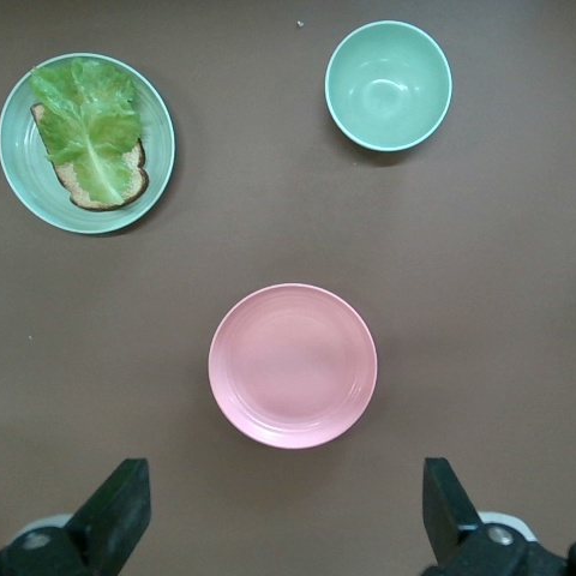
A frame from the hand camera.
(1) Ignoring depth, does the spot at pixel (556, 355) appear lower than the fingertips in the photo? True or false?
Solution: False
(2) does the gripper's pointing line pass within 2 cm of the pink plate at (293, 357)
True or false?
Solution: False
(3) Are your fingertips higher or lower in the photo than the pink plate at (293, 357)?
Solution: Lower
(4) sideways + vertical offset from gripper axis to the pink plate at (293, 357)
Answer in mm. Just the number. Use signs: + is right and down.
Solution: (-19, 50)
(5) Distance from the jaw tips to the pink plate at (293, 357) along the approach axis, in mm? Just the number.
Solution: 398
